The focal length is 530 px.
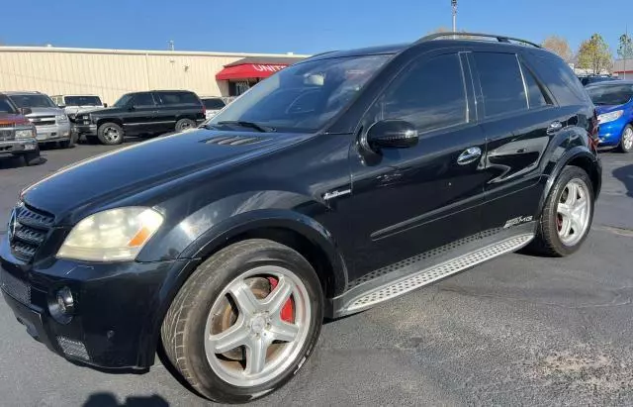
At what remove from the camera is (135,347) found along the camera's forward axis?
2330 millimetres

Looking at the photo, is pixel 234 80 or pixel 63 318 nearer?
pixel 63 318

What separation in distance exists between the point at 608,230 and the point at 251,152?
454 centimetres

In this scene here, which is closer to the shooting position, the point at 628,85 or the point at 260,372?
the point at 260,372

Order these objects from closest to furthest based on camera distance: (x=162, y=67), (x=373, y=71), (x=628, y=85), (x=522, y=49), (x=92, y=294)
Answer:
1. (x=92, y=294)
2. (x=373, y=71)
3. (x=522, y=49)
4. (x=628, y=85)
5. (x=162, y=67)

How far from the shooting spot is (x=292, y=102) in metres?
3.62

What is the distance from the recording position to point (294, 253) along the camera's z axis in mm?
2689

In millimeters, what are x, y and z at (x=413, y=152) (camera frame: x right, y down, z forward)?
(596, -309, 3238)

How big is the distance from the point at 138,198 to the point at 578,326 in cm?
280

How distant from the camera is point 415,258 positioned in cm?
337

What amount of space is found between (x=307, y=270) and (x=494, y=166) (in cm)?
177

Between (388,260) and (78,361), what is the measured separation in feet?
5.74

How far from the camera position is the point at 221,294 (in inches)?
97.3

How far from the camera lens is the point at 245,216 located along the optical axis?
8.27ft

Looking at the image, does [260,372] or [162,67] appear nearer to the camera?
[260,372]

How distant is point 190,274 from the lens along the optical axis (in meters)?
2.42

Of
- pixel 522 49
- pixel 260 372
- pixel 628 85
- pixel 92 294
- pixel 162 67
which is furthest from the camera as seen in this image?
pixel 162 67

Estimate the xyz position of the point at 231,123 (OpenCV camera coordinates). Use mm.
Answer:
(-602, -570, 3768)

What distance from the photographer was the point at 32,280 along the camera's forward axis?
2418mm

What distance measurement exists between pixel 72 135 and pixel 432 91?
1680 centimetres

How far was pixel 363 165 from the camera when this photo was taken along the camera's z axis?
3008 millimetres

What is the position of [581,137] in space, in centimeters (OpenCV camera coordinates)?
(228, -57, 457)

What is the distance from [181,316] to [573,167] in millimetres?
3657
